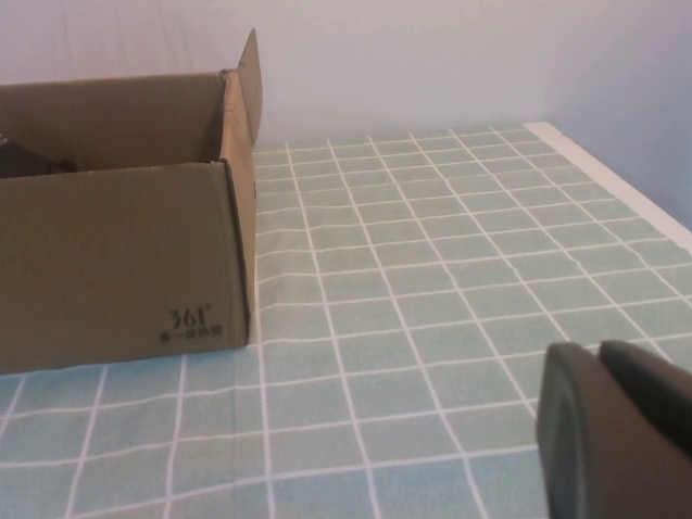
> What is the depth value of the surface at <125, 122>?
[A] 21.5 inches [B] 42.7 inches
A
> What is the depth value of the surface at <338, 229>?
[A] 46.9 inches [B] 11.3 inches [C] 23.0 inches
C
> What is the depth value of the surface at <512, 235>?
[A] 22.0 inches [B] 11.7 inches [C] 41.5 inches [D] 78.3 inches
A
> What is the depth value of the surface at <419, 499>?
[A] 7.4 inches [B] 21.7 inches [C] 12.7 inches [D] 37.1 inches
C
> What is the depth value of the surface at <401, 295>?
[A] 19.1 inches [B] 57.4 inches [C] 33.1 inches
A
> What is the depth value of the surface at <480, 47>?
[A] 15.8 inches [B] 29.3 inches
B
